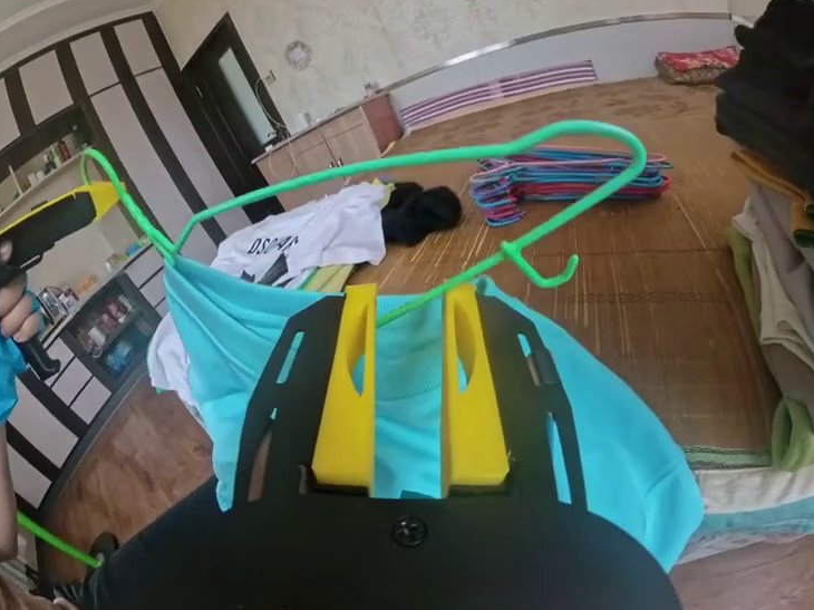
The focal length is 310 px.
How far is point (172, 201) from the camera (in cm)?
279.7
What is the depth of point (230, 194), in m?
3.363
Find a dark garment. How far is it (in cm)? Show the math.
Position in the image: (412, 214)
Opposite edges: (381, 214), (461, 214)
Size in the image = 461 - 381 = 80 px
Real size: about 19.0 cm
Distance = focal length * real size / size in the image = 310 * 19.0 / 80 = 73.6 cm
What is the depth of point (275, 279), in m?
0.649
